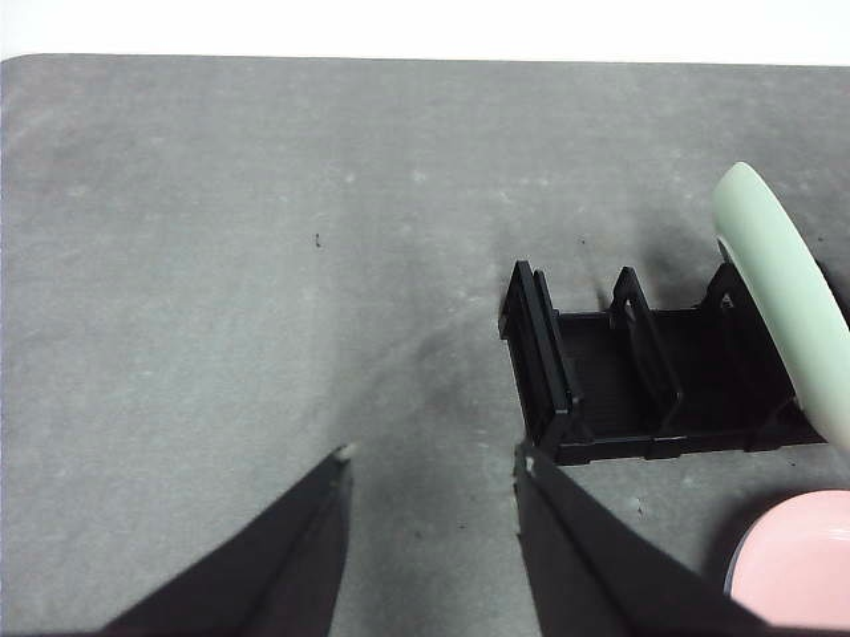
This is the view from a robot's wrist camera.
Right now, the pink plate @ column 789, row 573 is 35.1cm from the gripper tips.
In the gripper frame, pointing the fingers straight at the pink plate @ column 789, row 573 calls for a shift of 21.5cm right and 20.4cm down.
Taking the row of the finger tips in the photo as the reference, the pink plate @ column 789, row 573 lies below it.
